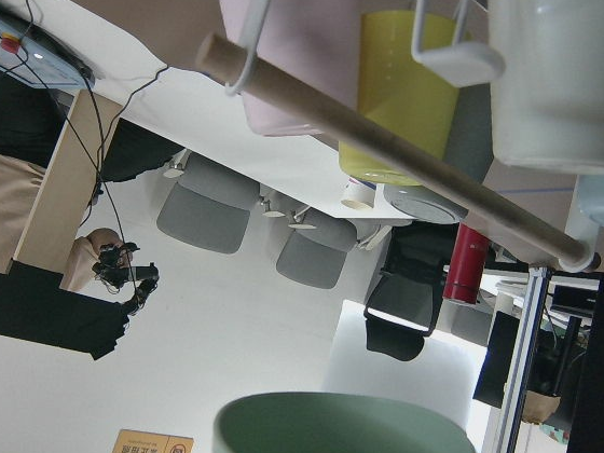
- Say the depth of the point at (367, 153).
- 8.4in
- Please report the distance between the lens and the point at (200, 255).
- 107.3in
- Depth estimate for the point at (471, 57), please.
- 6.2in
